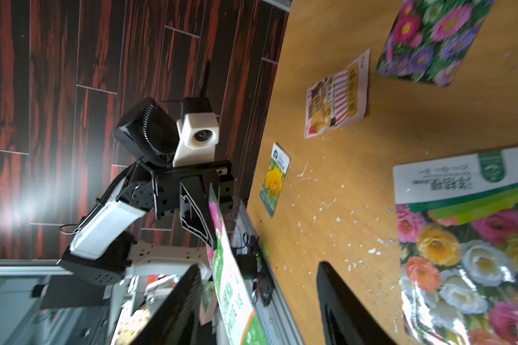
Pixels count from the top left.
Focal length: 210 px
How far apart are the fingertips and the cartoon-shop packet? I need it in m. Roughly 0.376 metres.
